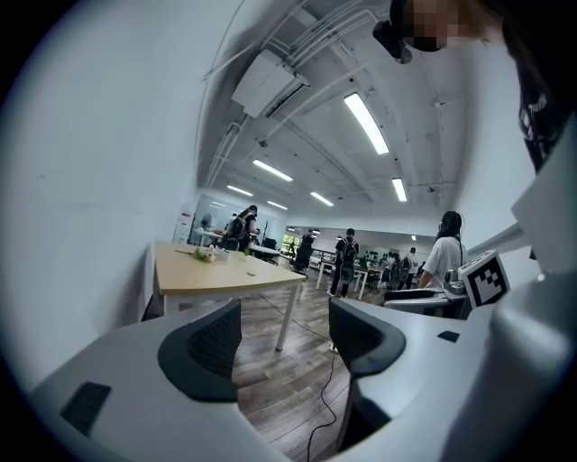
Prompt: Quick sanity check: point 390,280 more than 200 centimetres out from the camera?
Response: Yep.

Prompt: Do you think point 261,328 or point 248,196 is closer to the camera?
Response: Point 261,328.

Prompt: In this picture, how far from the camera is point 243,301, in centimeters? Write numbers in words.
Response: One hundred eighty-seven centimetres.

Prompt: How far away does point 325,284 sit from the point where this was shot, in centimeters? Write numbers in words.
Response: Three hundred ninety-one centimetres.

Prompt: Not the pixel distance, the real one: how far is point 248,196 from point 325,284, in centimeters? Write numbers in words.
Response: Four hundred forty-nine centimetres.

